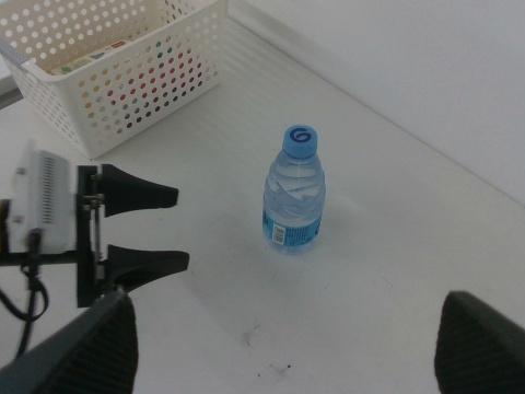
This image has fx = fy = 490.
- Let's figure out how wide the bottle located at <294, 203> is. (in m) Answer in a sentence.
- The estimated width of the bottle located at <294, 203> is 0.061 m.
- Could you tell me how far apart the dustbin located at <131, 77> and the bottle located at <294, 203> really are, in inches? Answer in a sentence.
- The estimated distance from the bottle located at <294, 203> to the dustbin located at <131, 77> is 10.3 in.
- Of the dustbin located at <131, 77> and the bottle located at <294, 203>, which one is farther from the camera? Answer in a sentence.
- Out of the bottle located at <294, 203> and the dustbin located at <131, 77>, the one further from the camera is the dustbin.
